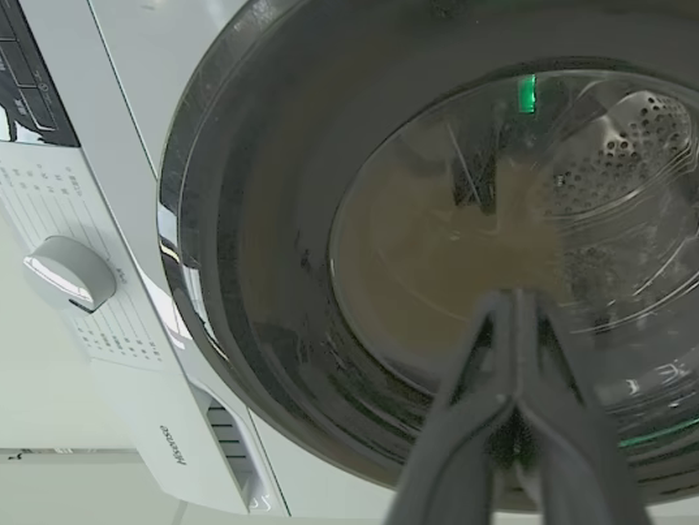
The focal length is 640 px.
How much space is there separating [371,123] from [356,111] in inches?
0.41

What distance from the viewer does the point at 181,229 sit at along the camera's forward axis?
391 mm

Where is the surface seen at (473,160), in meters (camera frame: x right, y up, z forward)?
(0.076, 0.064, 0.395)

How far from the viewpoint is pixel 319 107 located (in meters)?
0.334

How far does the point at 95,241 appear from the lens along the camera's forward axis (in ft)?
1.590

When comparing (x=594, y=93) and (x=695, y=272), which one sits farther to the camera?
(x=695, y=272)

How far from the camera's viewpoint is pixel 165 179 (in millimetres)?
372

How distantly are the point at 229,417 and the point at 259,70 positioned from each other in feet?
1.080

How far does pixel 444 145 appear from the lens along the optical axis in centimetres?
37.9

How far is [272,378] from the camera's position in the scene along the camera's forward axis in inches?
18.46

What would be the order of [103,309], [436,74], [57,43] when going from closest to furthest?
[436,74]
[57,43]
[103,309]

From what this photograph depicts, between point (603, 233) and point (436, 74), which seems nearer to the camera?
point (436, 74)

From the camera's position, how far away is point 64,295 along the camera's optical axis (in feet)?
1.638

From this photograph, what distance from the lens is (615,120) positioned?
1.191ft

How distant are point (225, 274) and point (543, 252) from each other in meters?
0.214

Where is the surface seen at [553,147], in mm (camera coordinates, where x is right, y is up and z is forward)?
(126, 73, 390)

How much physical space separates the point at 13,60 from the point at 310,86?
0.199 meters

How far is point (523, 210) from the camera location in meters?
0.433

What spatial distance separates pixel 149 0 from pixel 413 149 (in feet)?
0.515

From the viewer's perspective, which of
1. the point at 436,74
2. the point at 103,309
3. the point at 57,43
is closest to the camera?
the point at 436,74

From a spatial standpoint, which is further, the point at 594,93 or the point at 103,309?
the point at 103,309

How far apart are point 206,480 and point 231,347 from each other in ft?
0.740

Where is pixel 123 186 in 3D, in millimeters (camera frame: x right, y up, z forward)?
(-139, 48, 451)
